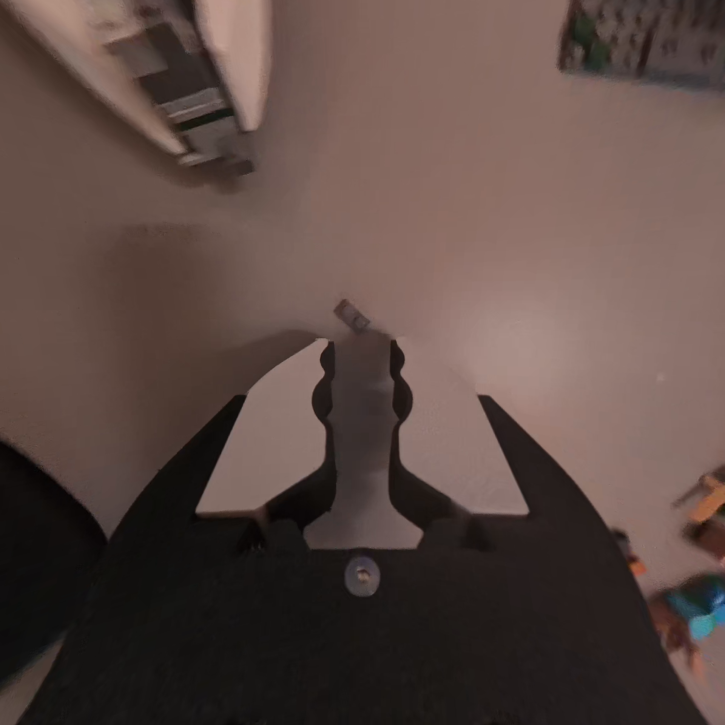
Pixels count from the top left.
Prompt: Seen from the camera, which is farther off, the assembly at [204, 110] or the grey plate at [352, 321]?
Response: the grey plate

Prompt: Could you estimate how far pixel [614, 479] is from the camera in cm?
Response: 16.5 cm

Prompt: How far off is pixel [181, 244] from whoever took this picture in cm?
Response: 14.4 cm

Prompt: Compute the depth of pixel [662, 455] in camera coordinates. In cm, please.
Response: 16.3 cm

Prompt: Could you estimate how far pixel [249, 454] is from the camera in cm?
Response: 7.5 cm

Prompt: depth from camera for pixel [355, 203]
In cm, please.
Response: 14.2 cm

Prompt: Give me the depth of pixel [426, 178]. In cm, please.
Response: 14.0 cm

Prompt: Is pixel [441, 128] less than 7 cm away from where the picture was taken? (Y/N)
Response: N

